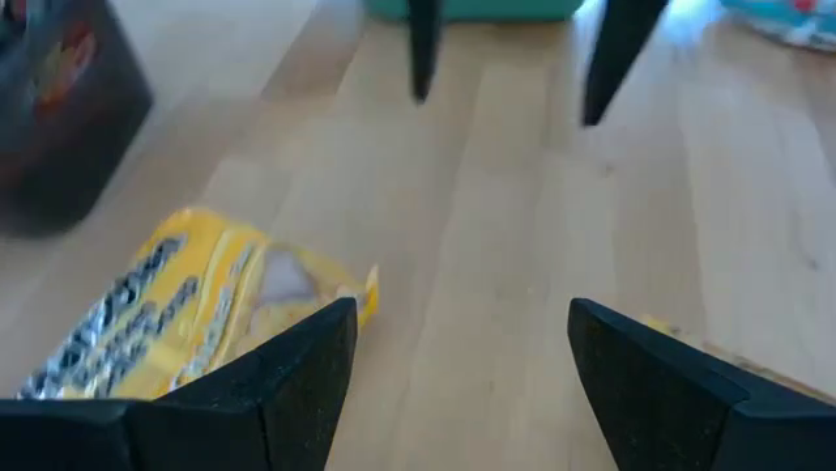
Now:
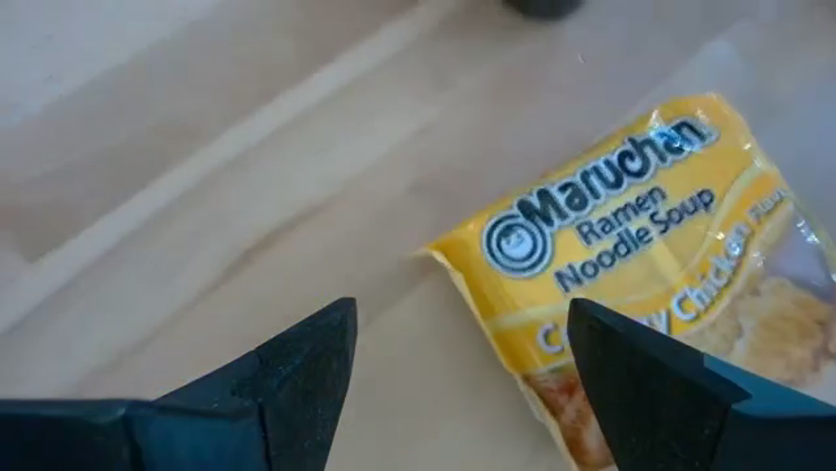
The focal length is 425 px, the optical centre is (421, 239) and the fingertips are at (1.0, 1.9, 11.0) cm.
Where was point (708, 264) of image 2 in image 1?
[202, 333]
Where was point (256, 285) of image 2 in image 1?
out of view
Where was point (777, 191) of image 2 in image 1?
[248, 244]
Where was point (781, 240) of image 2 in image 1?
[262, 277]
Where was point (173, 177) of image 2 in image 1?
out of view
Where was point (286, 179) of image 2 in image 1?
out of view
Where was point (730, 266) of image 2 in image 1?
[222, 321]
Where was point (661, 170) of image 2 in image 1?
[146, 287]
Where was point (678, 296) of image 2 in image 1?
[177, 375]
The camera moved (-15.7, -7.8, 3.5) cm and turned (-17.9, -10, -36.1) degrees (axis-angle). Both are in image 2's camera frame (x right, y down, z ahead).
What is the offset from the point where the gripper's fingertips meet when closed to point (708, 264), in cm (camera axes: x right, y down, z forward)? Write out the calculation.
Same point in image 1: (202, 333)
Lens distortion: small
Without the rotation = (202, 333) rotated by (17.9, 10, 36.1) degrees = (308, 87)
Parallax in x = 308 - 708 = -400 px
Pixels from centre = 308 - 421 = -113 px
Depth = (focal length * move right - pixels from centre * move ahead) / parallax = (425 * (-15.7) - (-113) * 3.5) / (-400) = (-6672.5 - (-395.5)) / (-400) = -6277 / (-400) = 15.7 cm
Right of the camera = (x - centre x) * depth / focal length = (708 - 421) * 15.7 / 425 = 10.6 cm
Down from the camera = (y - centre y) * depth / focal length = (264 - 239) * 15.7 / 425 = 0.9 cm
From the fingertips = (right, down, depth) - fingertips = (10.6, 0.9, 15.7) - (1.0, 1.9, 11.0) = (9.6, -1.0, 4.7) cm
Would closing now pinch that exact spot? no
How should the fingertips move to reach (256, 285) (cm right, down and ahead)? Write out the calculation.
Same point in image 1: out of view, so can't triangulate
Depth by eye: about 16.3 cm
Right of the camera = (x - centre x) * depth / focal length = (256 - 421) * 16.3 / 425 = -6.3 cm
Down from the camera = (y - centre y) * depth / focal length = (285 - 239) * 16.3 / 425 = 1.8 cm
From the fingertips = (right, down, depth) - fingertips = (-6.3, 1.8, 16.3) - (1.0, 1.9, 11.0) = (-7.3, -0.1, 5.3) cm
Would closing now pinch that exact spot? no
